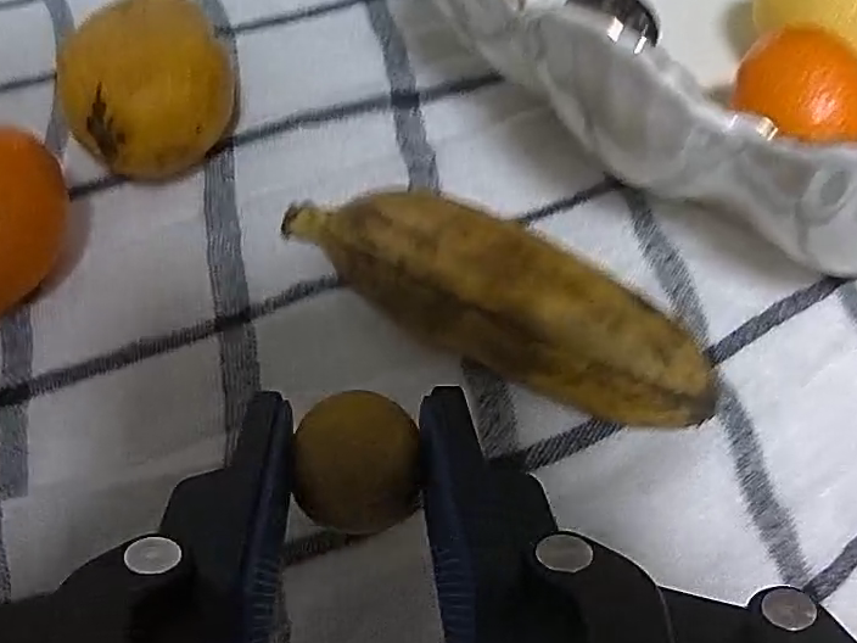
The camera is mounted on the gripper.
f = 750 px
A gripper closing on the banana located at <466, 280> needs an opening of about 2.8 cm.
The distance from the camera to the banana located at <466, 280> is 14.7 cm.
